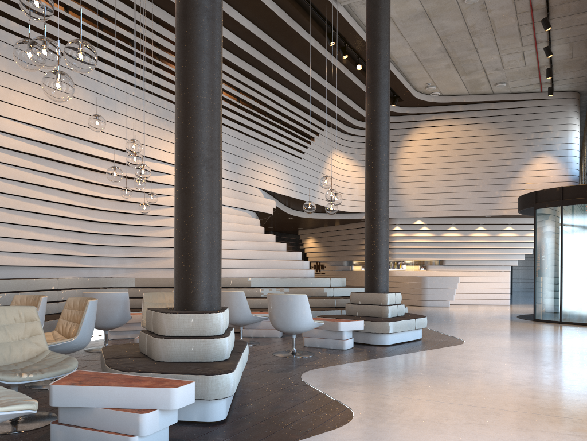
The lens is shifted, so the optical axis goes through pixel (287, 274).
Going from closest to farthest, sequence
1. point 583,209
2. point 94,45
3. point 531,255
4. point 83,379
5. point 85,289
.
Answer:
1. point 83,379
2. point 94,45
3. point 85,289
4. point 583,209
5. point 531,255

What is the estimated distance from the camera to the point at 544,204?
1055 centimetres

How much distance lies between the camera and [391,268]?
55.2 feet

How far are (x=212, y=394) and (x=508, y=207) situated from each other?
1354 cm

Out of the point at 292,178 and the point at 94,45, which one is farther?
the point at 292,178

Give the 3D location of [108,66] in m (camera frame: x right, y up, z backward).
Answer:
(-2.66, 3.10, -7.52)

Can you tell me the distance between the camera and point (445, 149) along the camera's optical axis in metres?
15.1

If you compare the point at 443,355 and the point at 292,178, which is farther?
the point at 292,178

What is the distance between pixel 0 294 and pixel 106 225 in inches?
86.5

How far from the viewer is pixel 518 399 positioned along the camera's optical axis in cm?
407

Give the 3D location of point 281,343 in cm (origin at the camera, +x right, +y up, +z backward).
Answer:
(-8, -98, -723)

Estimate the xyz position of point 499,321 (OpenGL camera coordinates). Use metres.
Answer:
(4.45, -0.98, -10.62)

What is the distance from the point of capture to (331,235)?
18499mm

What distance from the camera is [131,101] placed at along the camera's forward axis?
7915mm

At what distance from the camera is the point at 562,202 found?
10214 mm

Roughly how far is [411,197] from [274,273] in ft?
24.0

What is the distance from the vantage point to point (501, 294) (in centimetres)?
1620

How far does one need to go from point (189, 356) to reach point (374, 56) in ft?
19.8

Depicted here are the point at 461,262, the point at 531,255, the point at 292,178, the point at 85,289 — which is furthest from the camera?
the point at 531,255

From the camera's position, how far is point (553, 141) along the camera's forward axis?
562 inches

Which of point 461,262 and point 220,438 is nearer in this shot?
point 220,438

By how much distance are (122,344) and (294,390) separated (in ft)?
5.30

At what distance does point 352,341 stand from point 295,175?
22.4 feet
